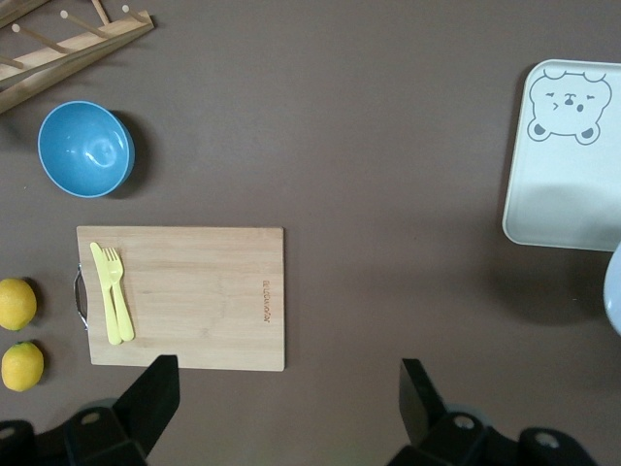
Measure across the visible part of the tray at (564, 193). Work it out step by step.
Physical size ≈ 26.8 cm
Edges: (560, 246), (573, 61)
Size in the image = √((573 - 560)² + (246 - 61)²) = 185 px
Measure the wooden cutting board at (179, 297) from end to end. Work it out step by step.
Physical size ≈ 32.2 cm
Edges: (87, 296), (283, 299)
Size in the image = √((283 - 87)² + (299 - 296)²) = 196 px
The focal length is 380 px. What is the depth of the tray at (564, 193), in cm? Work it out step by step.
Depth = focal length · physical size / size in the image = 380 · 26.8 / 185 = 55.0 cm
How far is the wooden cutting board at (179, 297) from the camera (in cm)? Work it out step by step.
Depth = focal length · physical size / size in the image = 380 · 32.2 / 196 = 62.4 cm
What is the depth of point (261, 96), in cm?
55.9
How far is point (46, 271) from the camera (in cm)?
61.9
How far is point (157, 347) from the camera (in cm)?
62.1
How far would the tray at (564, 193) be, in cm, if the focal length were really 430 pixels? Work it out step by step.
Depth = focal length · physical size / size in the image = 430 · 26.8 / 185 = 62.3 cm
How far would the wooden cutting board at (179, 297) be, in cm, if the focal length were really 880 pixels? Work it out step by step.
Depth = focal length · physical size / size in the image = 880 · 32.2 / 196 = 144.6 cm
